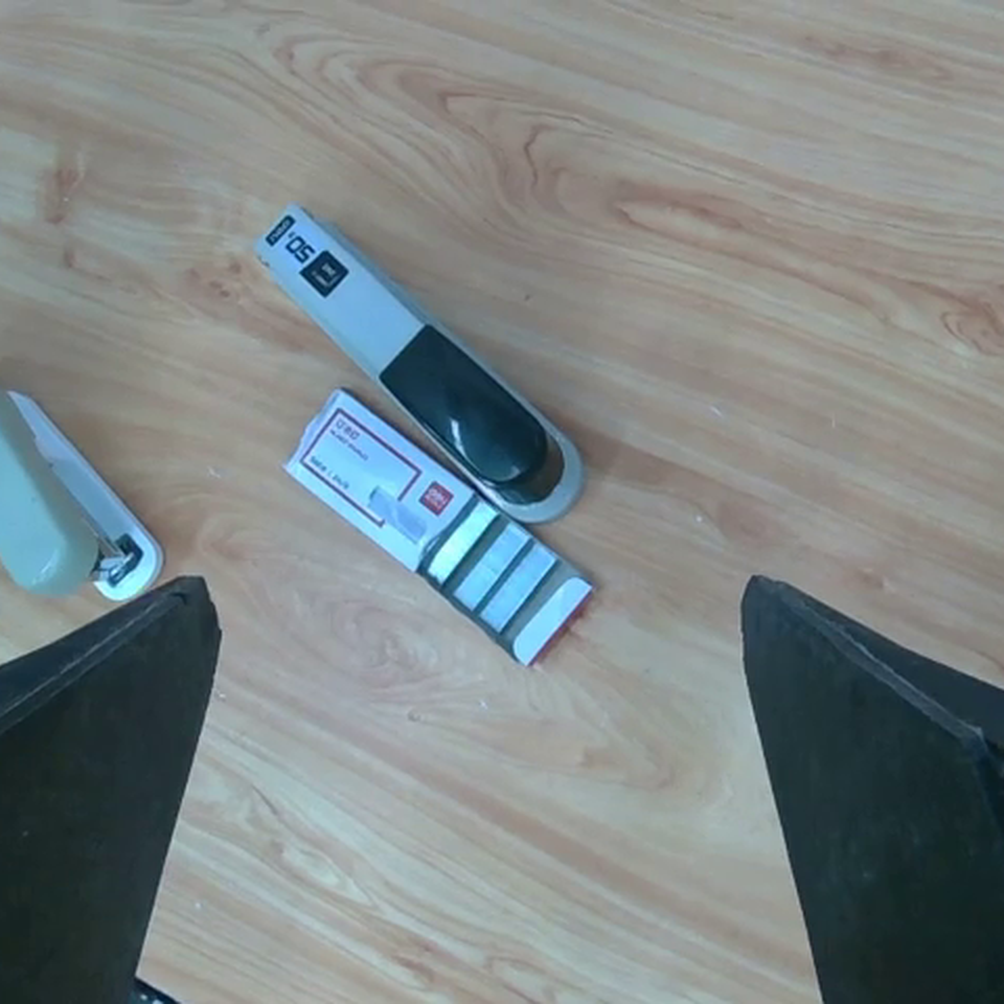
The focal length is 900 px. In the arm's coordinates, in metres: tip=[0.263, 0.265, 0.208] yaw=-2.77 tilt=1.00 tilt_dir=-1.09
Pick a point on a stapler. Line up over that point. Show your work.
Stapler: pixel (59, 523)
Going straight down, the gripper lands at: (558, 600)
Gap right in the image ≈ -0.171 m
Gap up in the image ≈ 0.028 m
Image right, in the arm's axes = (cos(yaw), sin(yaw)) = (cos(-2.77), sin(-2.77)) = (-0.932, -0.363)
Image up, in the arm's axes = (-sin(yaw), cos(yaw)) = (0.363, -0.932)
Move = gap right × image right + gap up × image up = -0.171 × (-0.932, -0.363) + 0.028 × (0.363, -0.932) = (0.170, 0.036) m
Target = tip + move = (0.263, 0.265) + (0.170, 0.036) = (0.433, 0.301) m
Distance to move = √(0.170² + 0.036²) = 0.174 m
Lined up before the move (within 0.02 m)? 0.174 ≥ 0.02, so no
